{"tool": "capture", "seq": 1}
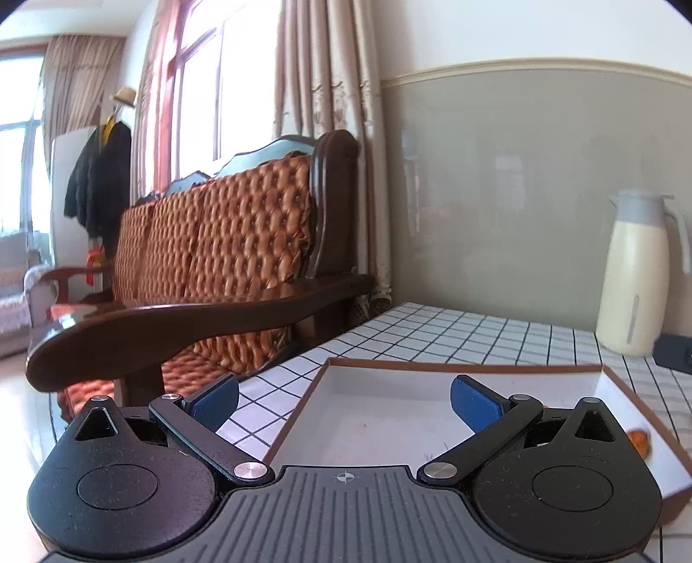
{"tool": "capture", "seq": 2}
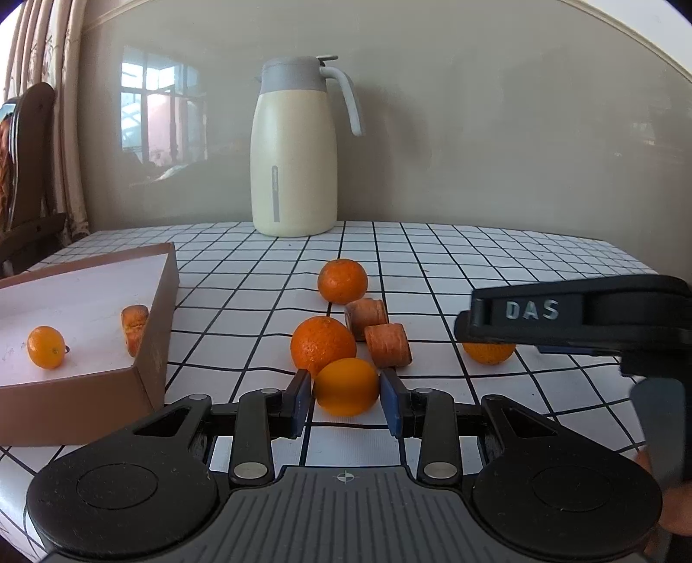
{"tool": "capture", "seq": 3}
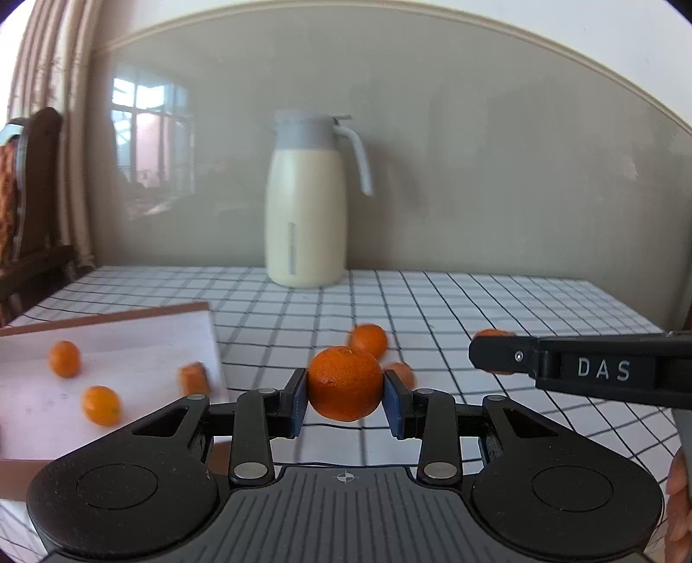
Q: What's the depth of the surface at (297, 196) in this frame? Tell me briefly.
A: Close to 455 millimetres.
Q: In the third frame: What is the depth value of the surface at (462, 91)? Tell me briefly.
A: Close to 507 millimetres.
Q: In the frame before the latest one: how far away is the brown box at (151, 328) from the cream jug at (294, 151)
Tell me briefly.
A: 329 millimetres or so.
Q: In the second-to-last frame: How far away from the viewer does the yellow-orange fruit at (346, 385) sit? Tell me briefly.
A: Roughly 137 millimetres.
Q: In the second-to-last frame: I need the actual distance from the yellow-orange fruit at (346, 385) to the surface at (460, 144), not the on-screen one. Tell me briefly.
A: approx 527 millimetres
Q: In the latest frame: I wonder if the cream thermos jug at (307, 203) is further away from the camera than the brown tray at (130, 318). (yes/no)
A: Yes
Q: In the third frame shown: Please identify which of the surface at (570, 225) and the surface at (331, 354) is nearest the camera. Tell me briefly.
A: The nearer one is the surface at (331, 354).
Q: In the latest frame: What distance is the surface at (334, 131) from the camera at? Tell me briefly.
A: 444 millimetres, roughly.
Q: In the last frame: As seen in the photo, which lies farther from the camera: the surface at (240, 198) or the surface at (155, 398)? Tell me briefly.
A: It's the surface at (240, 198).
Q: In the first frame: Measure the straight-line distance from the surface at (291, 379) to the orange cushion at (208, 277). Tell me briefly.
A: My estimate is 579 millimetres.
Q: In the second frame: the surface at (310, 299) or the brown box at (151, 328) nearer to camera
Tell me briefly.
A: Should be the brown box at (151, 328).
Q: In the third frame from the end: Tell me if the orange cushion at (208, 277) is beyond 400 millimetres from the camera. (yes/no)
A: Yes
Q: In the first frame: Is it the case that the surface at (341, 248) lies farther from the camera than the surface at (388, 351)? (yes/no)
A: Yes
